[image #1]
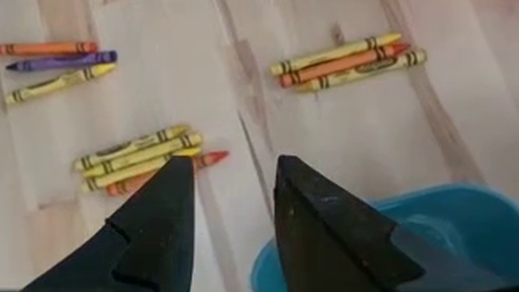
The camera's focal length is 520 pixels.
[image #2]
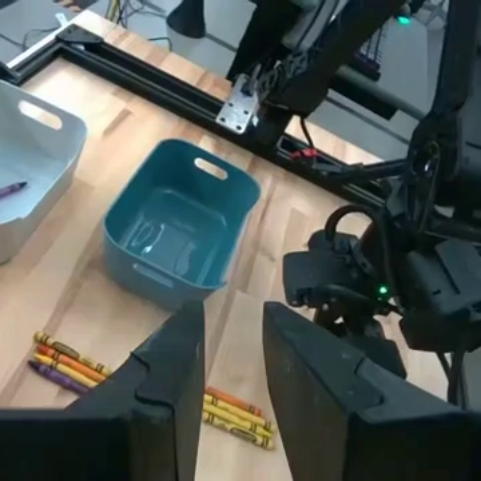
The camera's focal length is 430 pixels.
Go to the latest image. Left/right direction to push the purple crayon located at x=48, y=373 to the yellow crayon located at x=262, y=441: right.
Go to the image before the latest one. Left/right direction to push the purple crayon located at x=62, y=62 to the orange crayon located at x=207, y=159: right.
